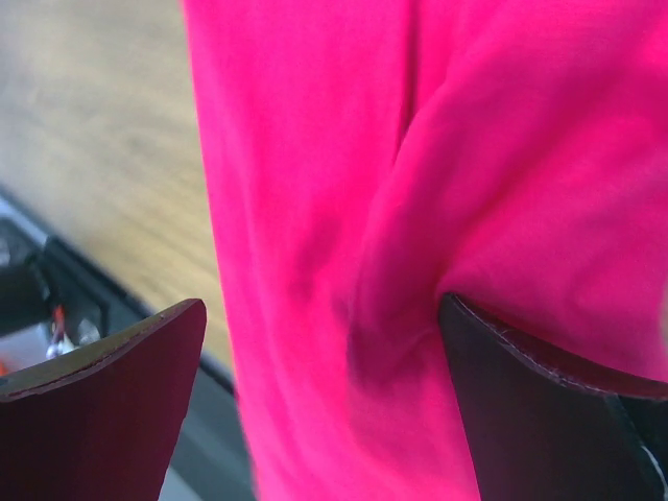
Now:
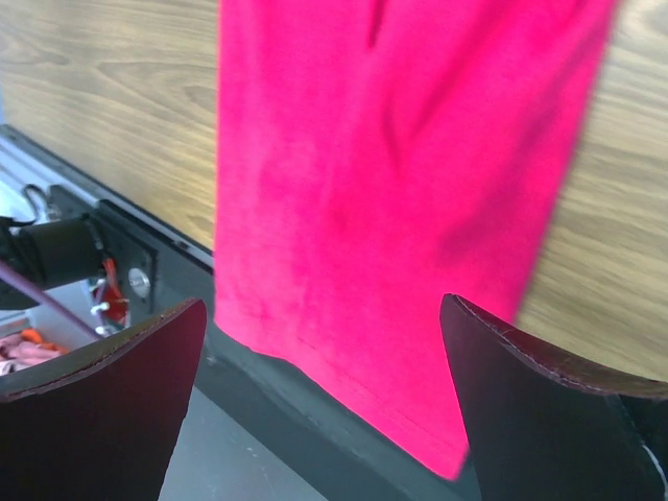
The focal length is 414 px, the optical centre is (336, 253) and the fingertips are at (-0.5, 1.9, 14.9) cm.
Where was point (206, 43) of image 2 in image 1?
[146, 85]
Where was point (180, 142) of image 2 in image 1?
[126, 195]
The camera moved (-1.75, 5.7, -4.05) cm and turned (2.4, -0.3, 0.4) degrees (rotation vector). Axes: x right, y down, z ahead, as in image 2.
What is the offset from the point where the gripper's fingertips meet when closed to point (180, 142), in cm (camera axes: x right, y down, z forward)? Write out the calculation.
In image 1: (126, 195)
Lens distortion: small
Corrected for the turn = (126, 195) rotated by (-2.4, 0.3, -0.4) degrees = (129, 214)
Disparity in y = 214 - 142 = 72 px
Pixels from centre = 214 - 253 = -39 px
Depth = (focal length * move down - pixels from centre * move ahead) / disparity = (414 * 5.7 - (-39) * (-4.05)) / 72 = (2359.8 - 157.95) / 72 = 2201.85 / 72 = 30.6 cm
Right of the camera = (x - centre x) * depth / focal length = (180 - 336) * 30.6 / 414 = -11.5 cm
Down from the camera = (y - centre y) * depth / focal length = (142 - 253) * 30.6 / 414 = -8.2 cm
From the fingertips = (right, down, depth) - fingertips = (-11.5, -8.2, 30.6) - (-0.5, 1.9, 14.9) = (-11.0, -10.1, 15.7) cm
Would closing now pinch that exact spot? no
